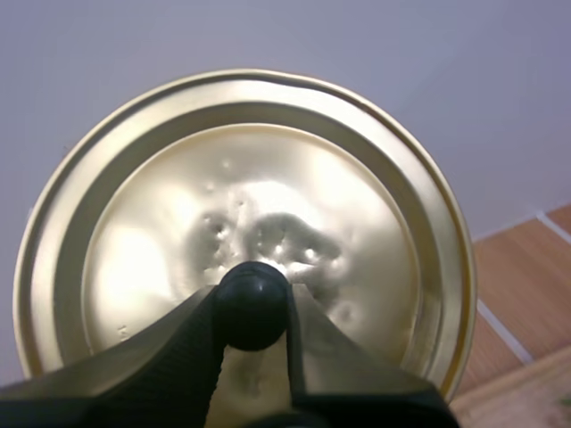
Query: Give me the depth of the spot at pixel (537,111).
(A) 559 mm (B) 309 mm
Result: (B) 309 mm
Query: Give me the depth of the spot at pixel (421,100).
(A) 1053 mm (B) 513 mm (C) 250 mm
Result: (C) 250 mm
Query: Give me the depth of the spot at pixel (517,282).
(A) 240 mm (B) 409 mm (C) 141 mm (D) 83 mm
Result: (B) 409 mm
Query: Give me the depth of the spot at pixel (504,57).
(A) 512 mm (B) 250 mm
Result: (B) 250 mm
